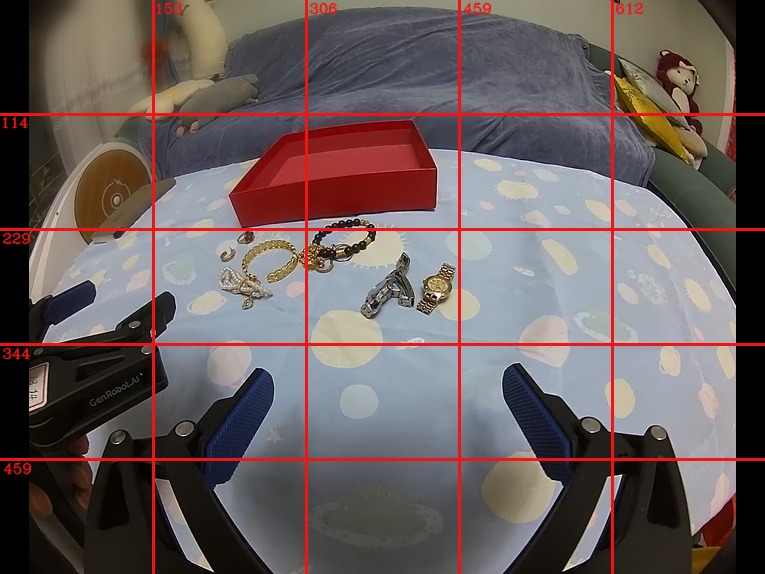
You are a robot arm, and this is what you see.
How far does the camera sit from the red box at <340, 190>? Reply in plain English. The red box at <340, 190> sits about 11 inches away.
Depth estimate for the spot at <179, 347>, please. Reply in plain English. The depth is 8 inches.
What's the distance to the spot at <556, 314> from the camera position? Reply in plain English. That's 8 inches.
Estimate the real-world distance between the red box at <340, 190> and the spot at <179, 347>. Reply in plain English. About 9 inches, straight-line.
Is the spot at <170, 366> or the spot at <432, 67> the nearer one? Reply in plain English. The spot at <170, 366> is closer to the camera.
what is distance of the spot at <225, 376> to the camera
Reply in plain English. The depth is 7 inches.
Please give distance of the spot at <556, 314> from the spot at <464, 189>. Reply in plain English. About 9 inches.
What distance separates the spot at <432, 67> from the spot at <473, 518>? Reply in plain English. The distance is about 54 inches.
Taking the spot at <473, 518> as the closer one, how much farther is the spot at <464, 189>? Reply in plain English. It's 9 inches deeper.
